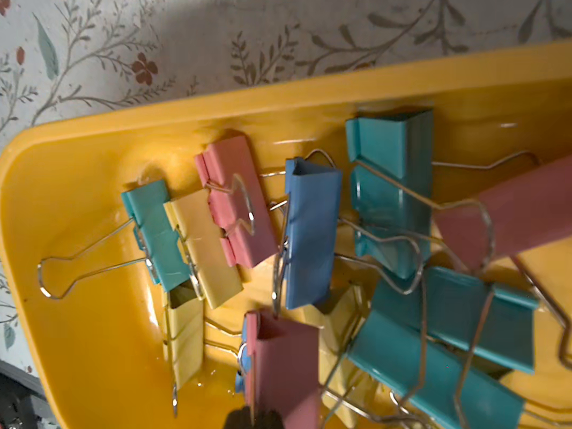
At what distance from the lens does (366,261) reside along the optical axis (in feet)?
0.489

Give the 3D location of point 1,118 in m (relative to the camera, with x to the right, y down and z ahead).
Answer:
(-0.182, -0.057, 0.218)

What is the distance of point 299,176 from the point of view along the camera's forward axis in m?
0.126

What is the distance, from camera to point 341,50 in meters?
0.137

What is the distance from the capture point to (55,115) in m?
0.200

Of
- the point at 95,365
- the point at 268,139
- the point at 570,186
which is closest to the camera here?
the point at 570,186

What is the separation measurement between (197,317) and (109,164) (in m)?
0.086

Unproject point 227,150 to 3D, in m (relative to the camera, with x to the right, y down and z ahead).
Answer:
(-0.025, -0.024, 0.146)

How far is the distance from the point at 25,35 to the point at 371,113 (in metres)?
0.193

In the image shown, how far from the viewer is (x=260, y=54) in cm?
14.8

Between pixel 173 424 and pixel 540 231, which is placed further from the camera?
pixel 173 424

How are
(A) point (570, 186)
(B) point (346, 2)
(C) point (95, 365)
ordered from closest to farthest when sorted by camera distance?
(A) point (570, 186)
(B) point (346, 2)
(C) point (95, 365)

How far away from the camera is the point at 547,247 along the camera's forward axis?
13.0 cm

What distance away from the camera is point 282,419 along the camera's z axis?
0.288 ft

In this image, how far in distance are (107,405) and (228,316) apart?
3.06 inches

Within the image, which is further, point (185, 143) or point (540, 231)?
point (185, 143)

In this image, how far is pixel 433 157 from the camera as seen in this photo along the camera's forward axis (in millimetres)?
134

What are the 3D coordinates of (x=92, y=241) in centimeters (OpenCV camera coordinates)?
(-10.3, 1.3, 18.3)

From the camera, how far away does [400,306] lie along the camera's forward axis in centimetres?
13.2

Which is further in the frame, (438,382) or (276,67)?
(276,67)

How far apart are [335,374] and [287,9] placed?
13.8 cm

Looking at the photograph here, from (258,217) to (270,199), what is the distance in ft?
0.038
